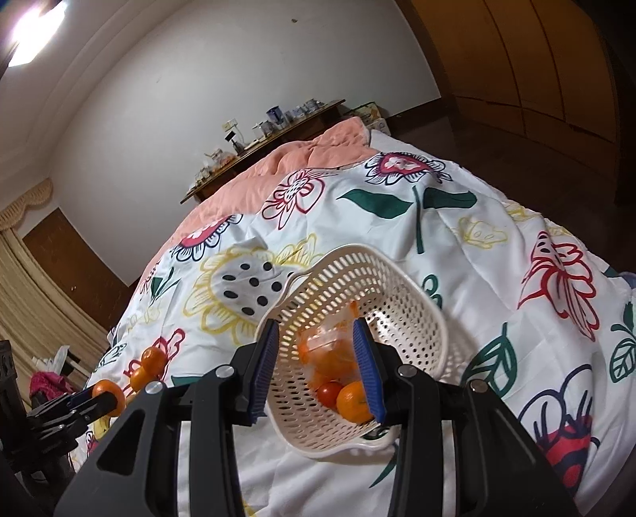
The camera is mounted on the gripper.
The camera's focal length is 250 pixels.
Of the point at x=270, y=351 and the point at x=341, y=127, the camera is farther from the point at x=341, y=127.
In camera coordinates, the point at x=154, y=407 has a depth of 55 millimeters.
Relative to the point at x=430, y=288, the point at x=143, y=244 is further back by 2700 millimeters.
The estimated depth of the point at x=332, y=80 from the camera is 2212 millimeters.
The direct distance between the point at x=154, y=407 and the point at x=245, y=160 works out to 2589 millimeters.
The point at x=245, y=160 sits 2296 millimeters from the camera.
